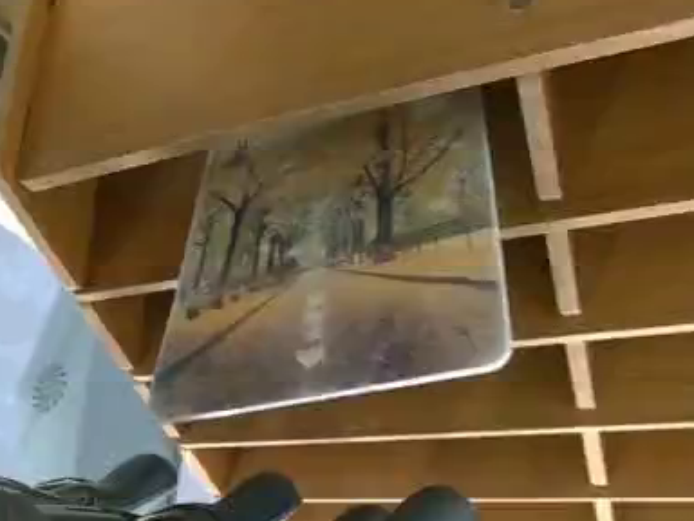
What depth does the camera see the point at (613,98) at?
Around 13.5 centimeters.

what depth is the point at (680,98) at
The point at (680,98) sits about 13.1 centimeters away.

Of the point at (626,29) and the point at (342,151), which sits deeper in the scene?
The point at (342,151), I'd say.

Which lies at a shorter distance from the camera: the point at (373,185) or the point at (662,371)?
It looks like the point at (373,185) is nearer.

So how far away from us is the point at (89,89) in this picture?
Maybe 14.2 centimeters.

